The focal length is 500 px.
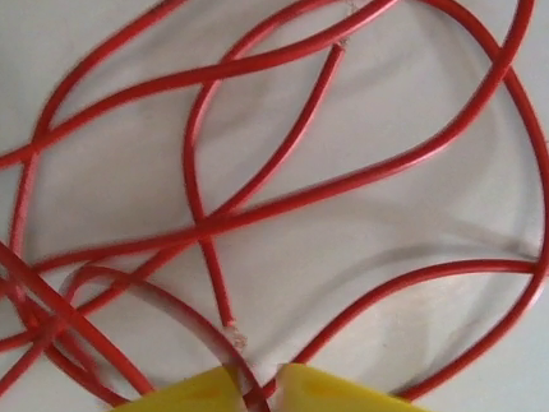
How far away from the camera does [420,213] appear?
0.126 meters

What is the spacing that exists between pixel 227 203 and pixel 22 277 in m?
0.049

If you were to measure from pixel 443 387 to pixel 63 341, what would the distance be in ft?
0.328

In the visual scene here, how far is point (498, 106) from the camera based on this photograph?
0.123 m

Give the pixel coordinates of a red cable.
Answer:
(355, 160)

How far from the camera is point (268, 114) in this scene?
120 mm

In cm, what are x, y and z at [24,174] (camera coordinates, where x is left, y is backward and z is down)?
(6.0, -11.7, -0.8)

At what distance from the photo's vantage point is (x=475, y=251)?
0.129 m

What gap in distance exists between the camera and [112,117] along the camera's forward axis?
11.7 centimetres

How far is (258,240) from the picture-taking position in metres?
0.125

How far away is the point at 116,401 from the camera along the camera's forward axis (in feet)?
0.410

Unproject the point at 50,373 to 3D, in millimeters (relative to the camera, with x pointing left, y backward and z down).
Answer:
(58, -128, 43)

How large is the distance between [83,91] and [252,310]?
6.8cm

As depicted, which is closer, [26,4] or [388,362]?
[26,4]

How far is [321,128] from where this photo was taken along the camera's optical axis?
0.121 m

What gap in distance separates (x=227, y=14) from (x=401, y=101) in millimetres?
46
